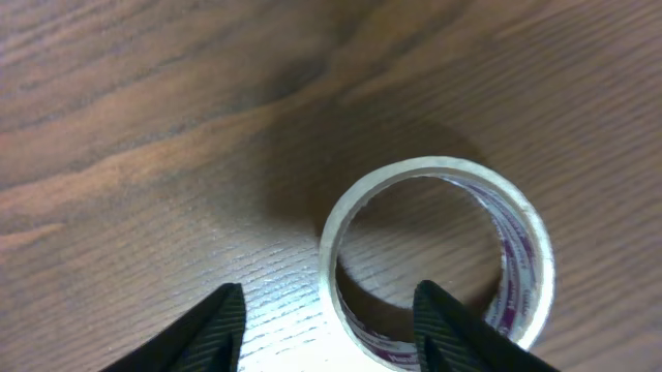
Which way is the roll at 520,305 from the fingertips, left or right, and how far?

right: 3.0 inches

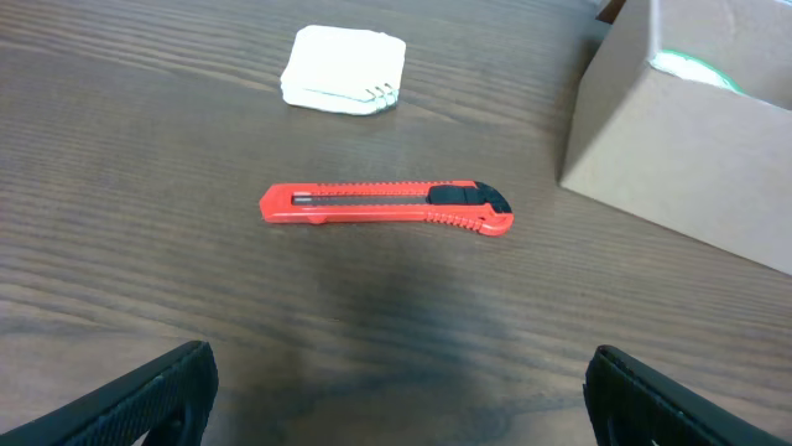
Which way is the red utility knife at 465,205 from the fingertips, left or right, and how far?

right: 1.6 inches

